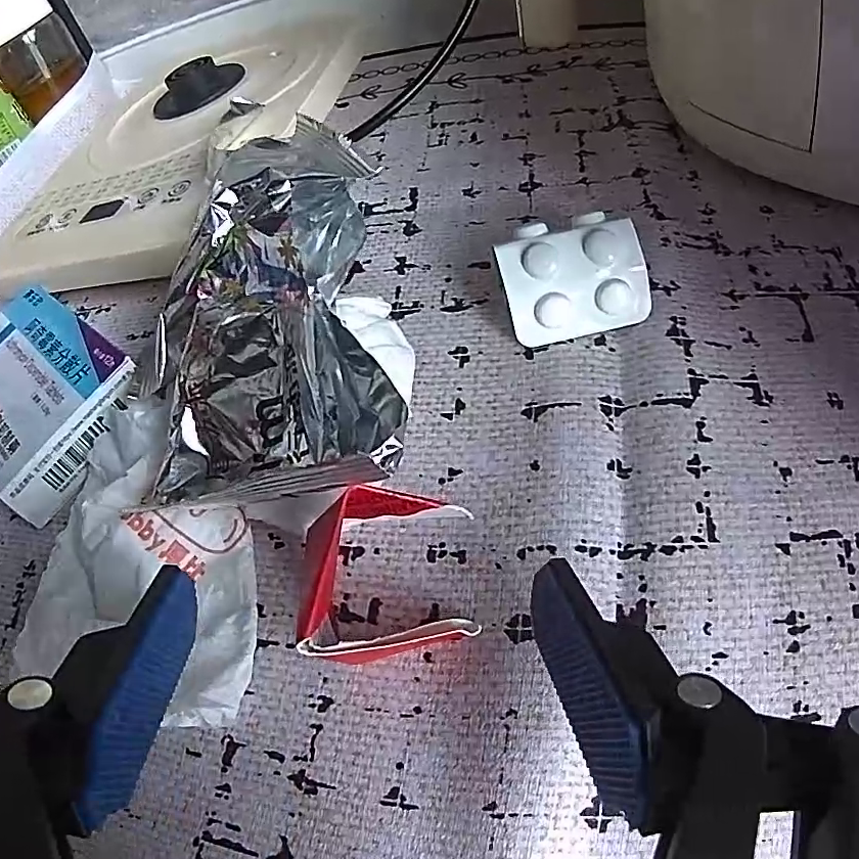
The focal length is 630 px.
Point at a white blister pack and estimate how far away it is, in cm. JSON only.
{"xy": [570, 277], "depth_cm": 16.4}
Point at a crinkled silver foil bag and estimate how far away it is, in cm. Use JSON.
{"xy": [265, 318], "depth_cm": 14.8}
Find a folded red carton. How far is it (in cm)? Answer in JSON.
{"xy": [324, 574], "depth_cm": 14.8}
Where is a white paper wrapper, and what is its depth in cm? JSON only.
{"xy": [218, 639], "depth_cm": 14.1}
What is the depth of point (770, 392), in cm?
14.2
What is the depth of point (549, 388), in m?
0.17
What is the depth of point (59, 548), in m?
0.17
